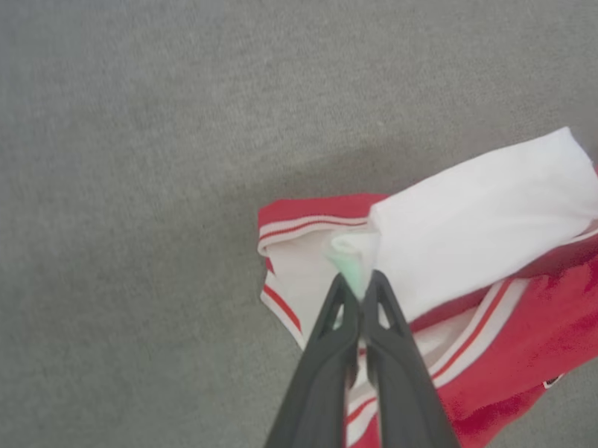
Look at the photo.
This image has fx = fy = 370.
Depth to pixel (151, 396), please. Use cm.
21.3 centimeters
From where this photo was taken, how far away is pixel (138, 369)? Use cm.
21.5 centimeters
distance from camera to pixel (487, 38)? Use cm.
28.8 centimeters
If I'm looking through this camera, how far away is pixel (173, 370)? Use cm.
21.6 centimeters
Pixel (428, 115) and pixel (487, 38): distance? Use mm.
107 millimeters
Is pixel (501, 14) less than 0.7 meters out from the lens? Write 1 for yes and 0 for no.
1
